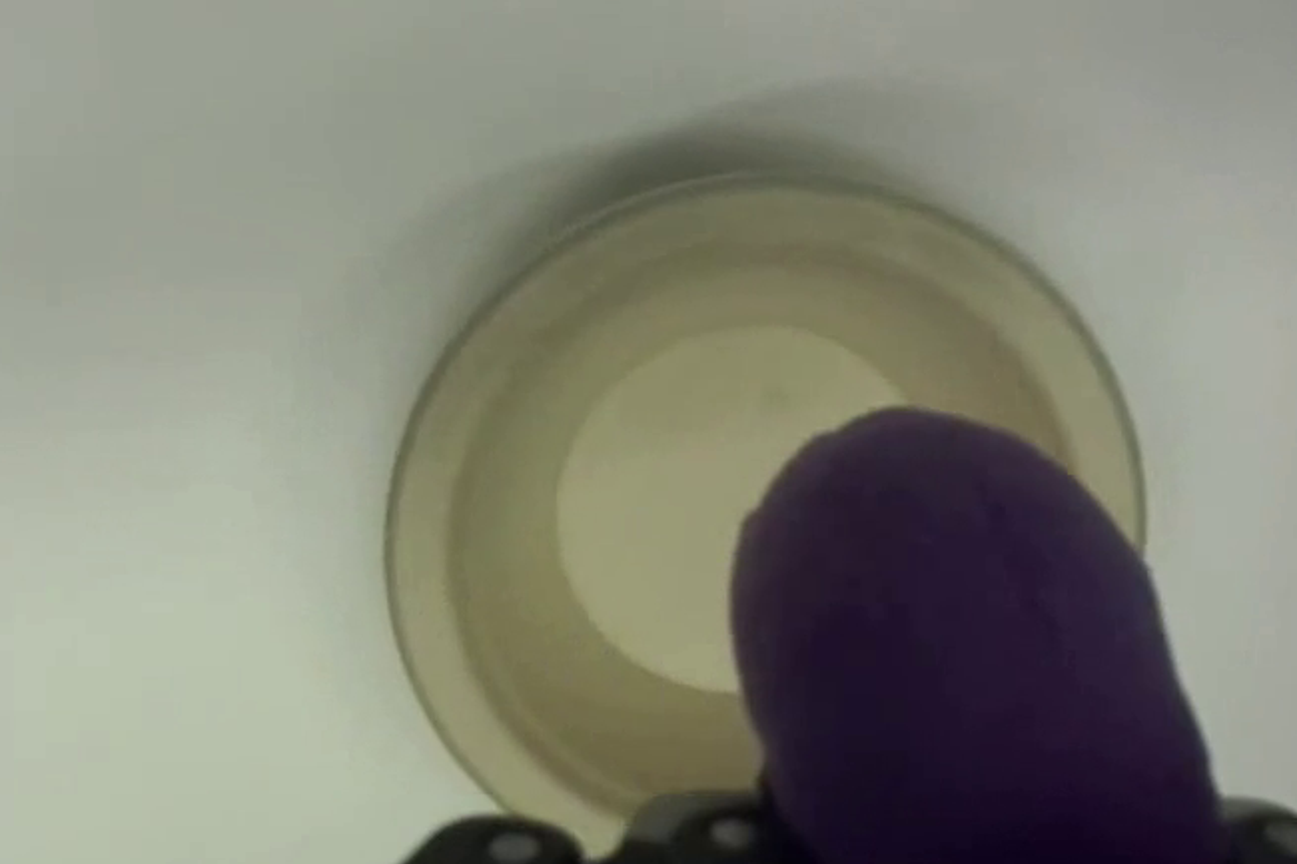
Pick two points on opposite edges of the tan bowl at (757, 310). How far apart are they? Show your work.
True size ≈ 15.7 cm
Edges: (407, 666), (1035, 273)
Size in pixels = √((1035 - 407)² + (666 - 273)²) = 741 px
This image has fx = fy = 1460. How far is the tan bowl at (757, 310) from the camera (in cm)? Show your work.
Distance = focal length · true size / size in pixels = 1460 · 15.7 / 741 = 30.9 cm
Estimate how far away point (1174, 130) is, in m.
0.311
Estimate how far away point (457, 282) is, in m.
0.318
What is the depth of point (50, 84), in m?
0.300
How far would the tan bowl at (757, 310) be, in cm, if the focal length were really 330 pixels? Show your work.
Distance = focal length · true size / size in pixels = 330 · 15.7 / 741 = 7.0 cm
